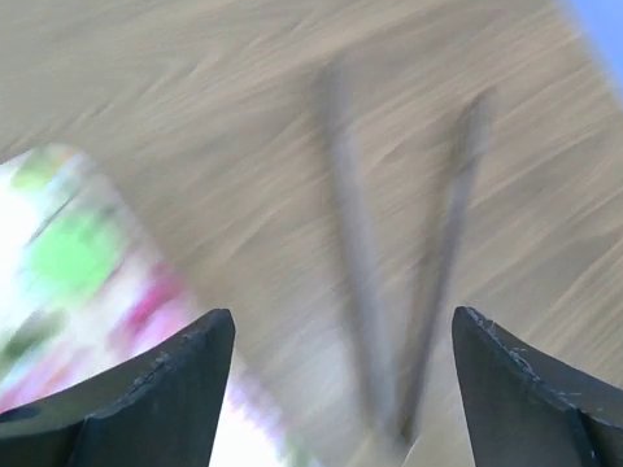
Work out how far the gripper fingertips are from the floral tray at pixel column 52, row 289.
22.5 centimeters.
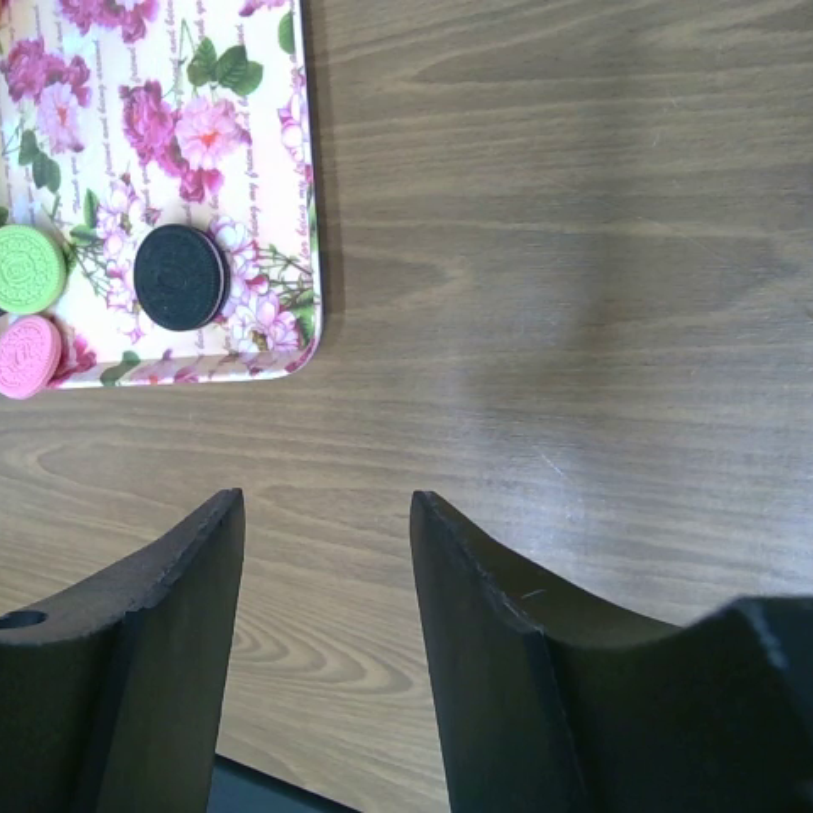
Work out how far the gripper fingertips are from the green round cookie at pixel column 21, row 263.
25.0 centimeters.
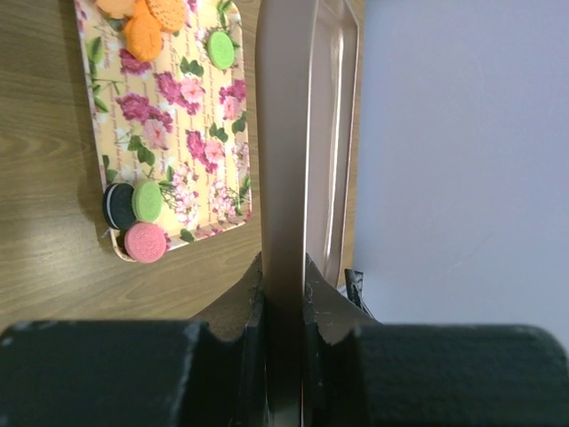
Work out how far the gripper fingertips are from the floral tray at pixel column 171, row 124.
31.0 centimeters.
